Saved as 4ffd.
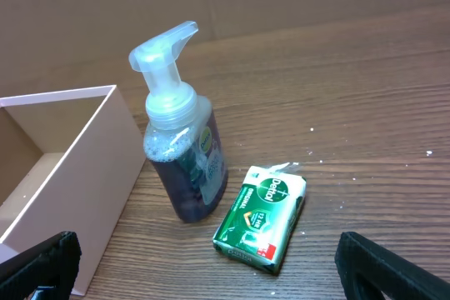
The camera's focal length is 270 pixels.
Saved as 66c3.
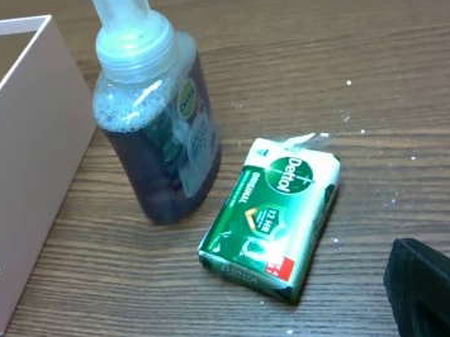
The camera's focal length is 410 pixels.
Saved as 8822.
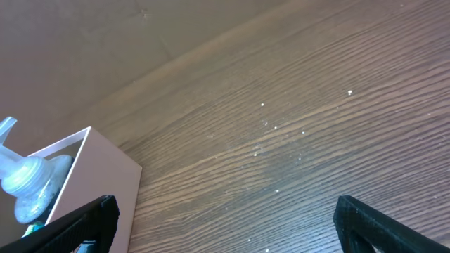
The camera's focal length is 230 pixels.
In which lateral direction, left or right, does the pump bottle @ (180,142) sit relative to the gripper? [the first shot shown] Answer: left
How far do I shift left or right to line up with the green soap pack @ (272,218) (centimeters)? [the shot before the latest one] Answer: right: 4.7 cm
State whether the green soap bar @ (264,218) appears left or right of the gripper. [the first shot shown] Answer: right
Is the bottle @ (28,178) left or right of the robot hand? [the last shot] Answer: left
